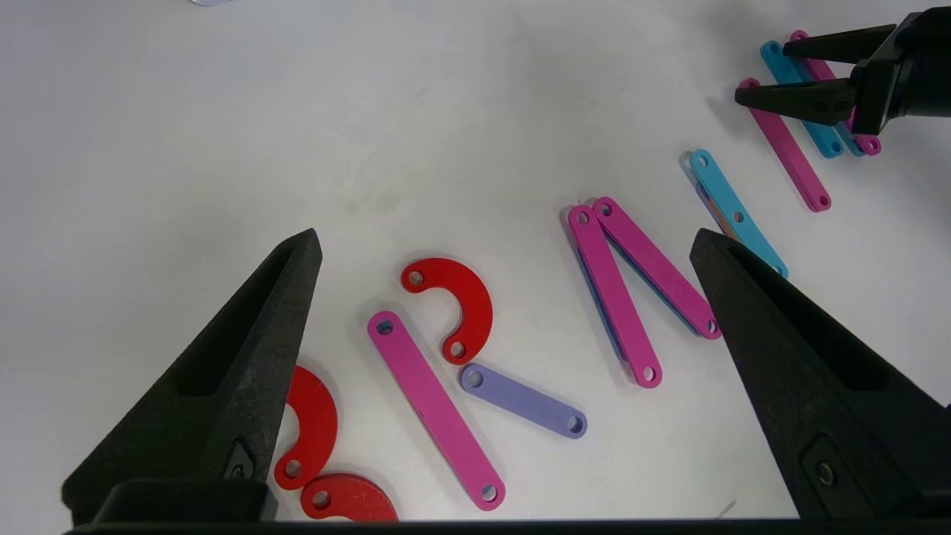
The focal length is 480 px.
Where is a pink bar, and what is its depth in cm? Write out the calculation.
Pixel: (414, 376)
Opposite edges: (375, 314), (497, 507)
Apparent size = sqrt((497 - 375)^2 + (507 - 314)^2) = 228 px
Real size: about 13.0 cm
Depth = focal length * real size / apparent size = 480 * 13.0 / 228 = 27.4 cm
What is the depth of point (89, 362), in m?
0.247
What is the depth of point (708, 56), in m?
0.402
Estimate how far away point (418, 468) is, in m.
0.275
